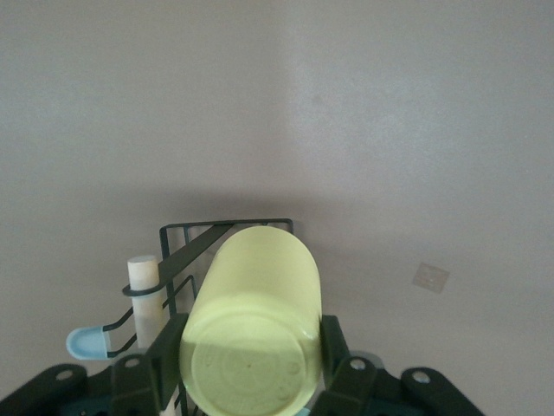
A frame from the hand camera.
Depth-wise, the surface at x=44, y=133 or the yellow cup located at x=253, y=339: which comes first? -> yellow cup located at x=253, y=339
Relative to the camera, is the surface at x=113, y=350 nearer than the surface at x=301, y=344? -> Nope
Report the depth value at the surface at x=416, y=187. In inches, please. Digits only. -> 12.2
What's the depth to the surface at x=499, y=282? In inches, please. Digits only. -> 12.4
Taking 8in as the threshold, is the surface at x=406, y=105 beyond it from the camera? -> Yep
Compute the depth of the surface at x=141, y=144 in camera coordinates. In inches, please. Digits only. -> 13.0
